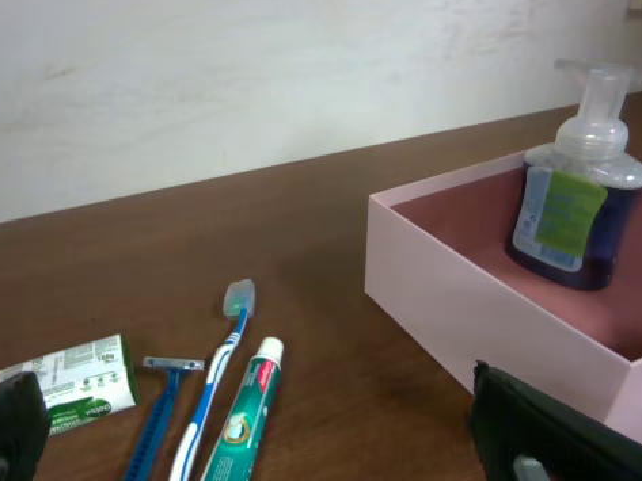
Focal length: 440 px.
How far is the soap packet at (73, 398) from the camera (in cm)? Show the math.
Actual span ≈ 5.4 cm
Endpoints: (58, 351), (82, 425)
Span in pixels = √((82 − 58)² + (425 − 351)²) = 78 px
Distance from the camera = focal length × actual span / span in pixels = 440 × 5.4 / 78 = 30.5 cm
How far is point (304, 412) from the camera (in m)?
0.286
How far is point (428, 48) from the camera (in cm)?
63.3
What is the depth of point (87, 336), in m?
0.370
